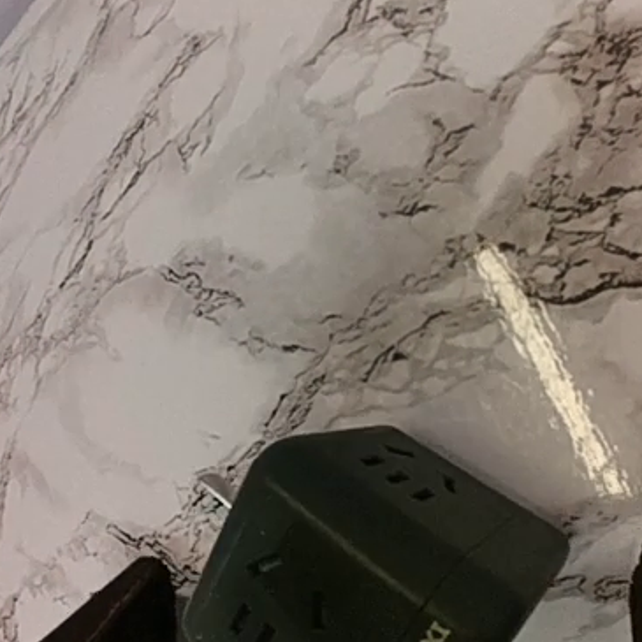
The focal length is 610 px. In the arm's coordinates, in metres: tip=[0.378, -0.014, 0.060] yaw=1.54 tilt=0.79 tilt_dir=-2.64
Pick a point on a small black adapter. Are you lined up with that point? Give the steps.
Small black adapter: pixel (368, 581)
Where the gripper would land if lowered straight down: (398, 592)
Offset right in the image ≈ -0.003 m
Offset up in the image ≈ 0.002 m
Image right, in the arm's axes = (cos(yaw), sin(yaw)) = (cos(1.54), sin(1.54)) = (0.031, 1.000)
Image up, in the arm's axes = (-sin(yaw), cos(yaw)) = (-1.000, 0.031)
Move = offset right × image right + offset up × image up = -0.003 × (0.031, 1.000) + 0.002 × (-1.000, 0.031) = (-0.002, -0.003) m
Goal = tip + move = (0.378, -0.014) + (-0.002, -0.003) = (0.376, -0.017) m
Distance to move = √((-0.002)² + (-0.003)²) = 0.004 m
Lined up (within 0.02 m)? 0.004 < 0.02, so yes
